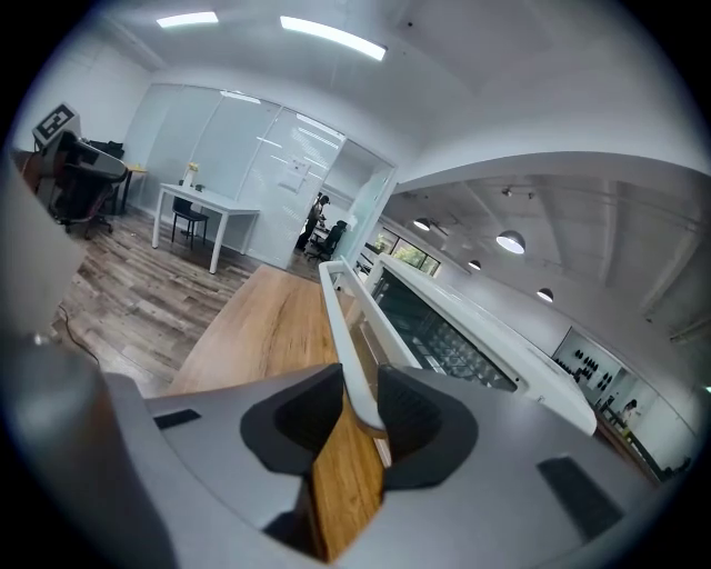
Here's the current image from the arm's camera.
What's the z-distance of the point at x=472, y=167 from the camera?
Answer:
Around 1.21 m.
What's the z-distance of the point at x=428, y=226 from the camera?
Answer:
Around 4.50 m.
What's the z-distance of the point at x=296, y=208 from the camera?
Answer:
Around 2.38 m.
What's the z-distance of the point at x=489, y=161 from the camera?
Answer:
Around 1.01 m.
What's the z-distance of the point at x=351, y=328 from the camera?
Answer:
Around 0.41 m.
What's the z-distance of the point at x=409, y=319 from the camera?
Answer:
Around 0.46 m.
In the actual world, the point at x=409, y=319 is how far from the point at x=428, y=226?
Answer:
Around 4.75 m.
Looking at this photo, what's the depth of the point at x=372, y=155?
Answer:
Around 2.36 m.
